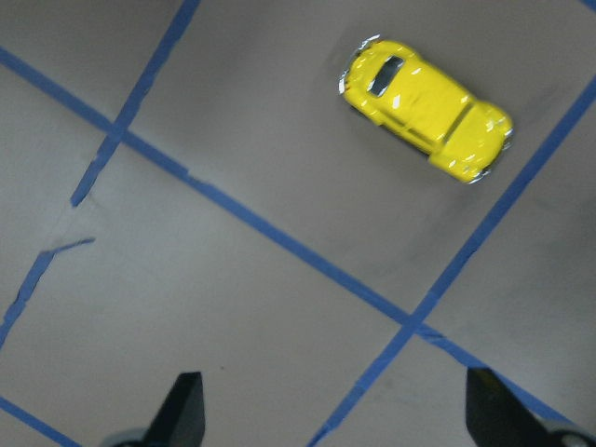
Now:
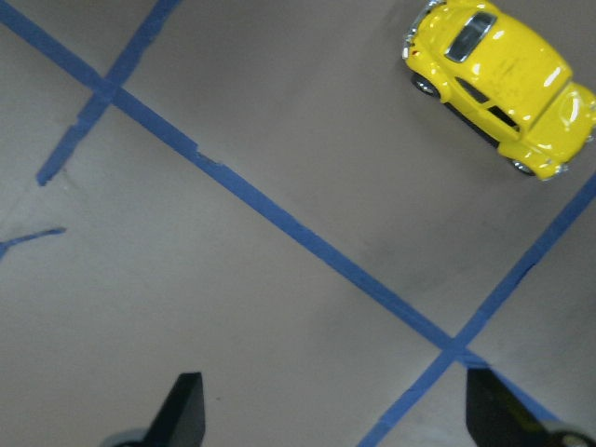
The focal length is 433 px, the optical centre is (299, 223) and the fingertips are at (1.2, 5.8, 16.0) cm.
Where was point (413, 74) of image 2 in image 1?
[349, 105]
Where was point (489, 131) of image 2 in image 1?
[418, 146]
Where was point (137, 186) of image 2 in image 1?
[145, 204]
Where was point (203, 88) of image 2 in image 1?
[189, 125]
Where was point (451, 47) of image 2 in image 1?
[372, 85]
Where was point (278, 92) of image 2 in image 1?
[247, 124]
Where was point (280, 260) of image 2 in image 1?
[261, 256]
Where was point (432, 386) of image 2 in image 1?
[397, 356]
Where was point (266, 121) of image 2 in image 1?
[240, 147]
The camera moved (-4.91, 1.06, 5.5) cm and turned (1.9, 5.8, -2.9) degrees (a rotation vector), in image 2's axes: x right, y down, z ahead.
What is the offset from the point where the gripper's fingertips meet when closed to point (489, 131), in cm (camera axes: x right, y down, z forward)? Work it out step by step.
In image 1: (418, 146)
Lens distortion: small
Without the rotation = (418, 146) rotated by (-1.9, -5.8, 2.9) degrees = (375, 167)
Parallax in x = 375 - 489 = -114 px
Pixels from centre = 375 - 299 = 76 px
Depth = (focal length * move right - pixels from centre * move ahead) / parallax = (433 * (-4.91) - 76 * 5.5) / (-114) = (-2126.03 - 418) / (-114) = -2544.03 / (-114) = 22.3 cm
Right of the camera = (x - centre x) * depth / focal length = (489 - 299) * 22.3 / 433 = 9.8 cm
Down from the camera = (y - centre y) * depth / focal length = (131 - 223) * 22.3 / 433 = -4.7 cm
From the fingertips = (right, down, depth) - fingertips = (9.8, -4.7, 22.3) - (1.2, 5.8, 16.0) = (8.6, -10.5, 6.3) cm
If I closed now, would that point be between the fingertips? no
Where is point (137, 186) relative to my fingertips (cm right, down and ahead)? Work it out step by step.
In image 1: (145, 204)
Lens distortion: small
Without the rotation = (145, 204) rotated by (-1.9, -5.8, 2.9) degrees = (95, 209)
Parallax in x = 95 - 137 = -42 px
Pixels from centre = 95 - 299 = -204 px
Depth = (focal length * move right - pixels from centre * move ahead) / parallax = (433 * (-4.91) - (-204) * 5.5) / (-42) = (-2126.03 - (-1122)) / (-42) = -1004.03 / (-42) = 23.9 cm
Right of the camera = (x - centre x) * depth / focal length = (137 - 299) * 23.9 / 433 = -8.9 cm
Down from the camera = (y - centre y) * depth / focal length = (186 - 223) * 23.9 / 433 = -2.0 cm
From the fingertips = (right, down, depth) - fingertips = (-8.9, -2.0, 23.9) - (1.2, 5.8, 16.0) = (-10.1, -7.8, 7.9) cm
If I closed now, would that point be between the fingertips? no
